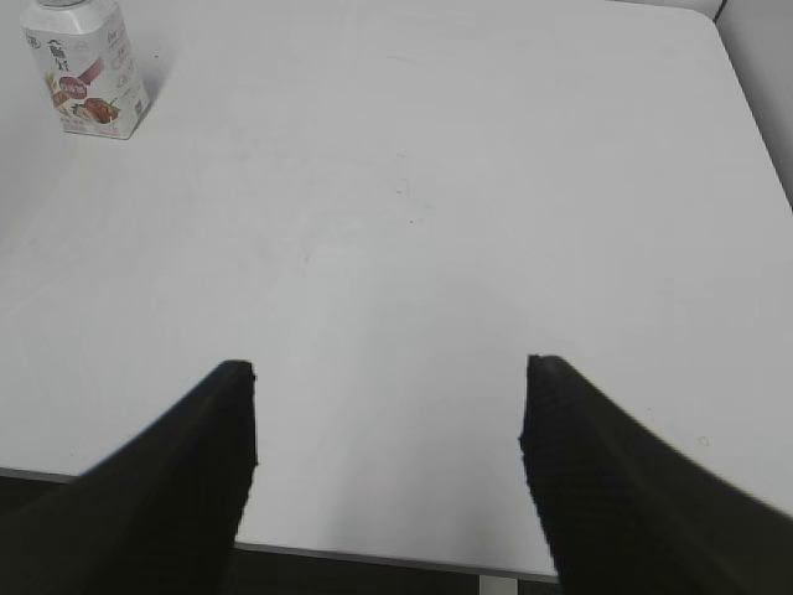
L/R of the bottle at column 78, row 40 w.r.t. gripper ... Left.
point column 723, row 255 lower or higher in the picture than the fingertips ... Higher.
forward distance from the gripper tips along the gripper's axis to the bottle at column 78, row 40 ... 34 cm.
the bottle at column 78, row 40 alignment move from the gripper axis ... Left by 20 cm; up by 5 cm.
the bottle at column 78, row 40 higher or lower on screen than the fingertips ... Higher.
